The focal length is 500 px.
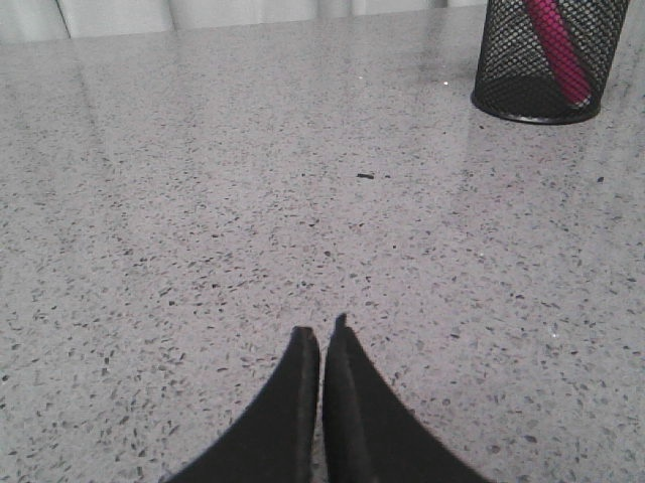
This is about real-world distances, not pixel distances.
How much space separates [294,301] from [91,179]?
156 millimetres

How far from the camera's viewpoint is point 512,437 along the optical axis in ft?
0.468

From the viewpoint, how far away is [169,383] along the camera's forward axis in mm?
162

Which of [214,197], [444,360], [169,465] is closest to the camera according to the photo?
[169,465]

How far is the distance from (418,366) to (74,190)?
20.5 centimetres

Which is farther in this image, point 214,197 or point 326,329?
point 214,197

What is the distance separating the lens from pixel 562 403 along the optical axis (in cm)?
15.1

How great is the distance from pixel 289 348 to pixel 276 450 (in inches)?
1.28

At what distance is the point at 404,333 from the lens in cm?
17.6

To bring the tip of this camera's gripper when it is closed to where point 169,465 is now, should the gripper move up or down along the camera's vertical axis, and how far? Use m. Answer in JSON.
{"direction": "down", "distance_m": 0.035}

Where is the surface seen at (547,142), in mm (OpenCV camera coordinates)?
(130, -46, 290)

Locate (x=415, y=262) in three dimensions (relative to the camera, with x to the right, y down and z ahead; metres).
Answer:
(0.039, 0.017, 0.207)

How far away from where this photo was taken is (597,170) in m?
0.262

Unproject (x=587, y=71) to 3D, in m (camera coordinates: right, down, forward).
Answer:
(0.157, -0.089, 0.299)

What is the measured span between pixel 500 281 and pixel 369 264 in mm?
52

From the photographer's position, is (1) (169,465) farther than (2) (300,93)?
No

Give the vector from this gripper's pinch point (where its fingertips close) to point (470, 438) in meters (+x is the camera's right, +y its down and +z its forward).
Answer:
(0.042, 0.029, 0.027)

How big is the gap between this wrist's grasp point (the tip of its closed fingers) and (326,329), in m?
0.063

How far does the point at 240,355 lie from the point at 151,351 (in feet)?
0.103

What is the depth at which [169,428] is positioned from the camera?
0.150 meters

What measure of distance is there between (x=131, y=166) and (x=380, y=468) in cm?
26.2

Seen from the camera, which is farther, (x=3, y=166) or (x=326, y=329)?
(x=3, y=166)

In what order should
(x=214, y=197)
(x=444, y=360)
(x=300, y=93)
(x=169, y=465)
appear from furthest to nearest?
1. (x=300, y=93)
2. (x=214, y=197)
3. (x=444, y=360)
4. (x=169, y=465)

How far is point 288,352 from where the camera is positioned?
97mm

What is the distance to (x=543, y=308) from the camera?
0.600ft

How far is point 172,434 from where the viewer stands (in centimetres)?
14.8

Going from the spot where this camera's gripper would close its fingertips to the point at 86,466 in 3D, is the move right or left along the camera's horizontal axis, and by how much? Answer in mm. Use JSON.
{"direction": "left", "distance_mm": 66}
